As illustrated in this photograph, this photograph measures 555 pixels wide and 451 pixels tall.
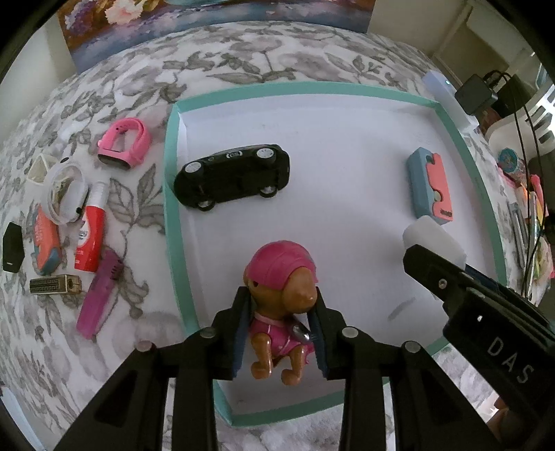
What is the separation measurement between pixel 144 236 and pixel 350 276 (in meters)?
0.152

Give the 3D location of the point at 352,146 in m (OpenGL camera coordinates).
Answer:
(0.065, 0.079, -0.162)

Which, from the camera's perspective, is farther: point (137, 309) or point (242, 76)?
point (242, 76)

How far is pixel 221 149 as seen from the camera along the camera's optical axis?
5.99 inches

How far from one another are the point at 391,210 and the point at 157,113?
0.763 feet

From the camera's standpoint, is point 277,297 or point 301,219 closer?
point 277,297

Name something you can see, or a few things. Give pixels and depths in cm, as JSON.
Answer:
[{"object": "grey floral cloth", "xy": [243, 56], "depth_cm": 18.5}]

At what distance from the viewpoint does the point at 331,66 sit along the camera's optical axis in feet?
0.629

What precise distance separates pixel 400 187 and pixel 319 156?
76mm

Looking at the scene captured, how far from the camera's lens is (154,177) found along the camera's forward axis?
147 millimetres

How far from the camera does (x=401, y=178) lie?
0.527ft

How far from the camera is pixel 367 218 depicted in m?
0.150

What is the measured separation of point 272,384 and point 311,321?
69 mm

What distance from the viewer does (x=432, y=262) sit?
0.302 feet

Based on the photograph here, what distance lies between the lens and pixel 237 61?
0.598ft

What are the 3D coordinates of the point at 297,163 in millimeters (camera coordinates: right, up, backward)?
(15, 57, -154)

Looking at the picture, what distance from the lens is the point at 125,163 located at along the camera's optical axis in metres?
0.138

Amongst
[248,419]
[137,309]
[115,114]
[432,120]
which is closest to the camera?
[248,419]
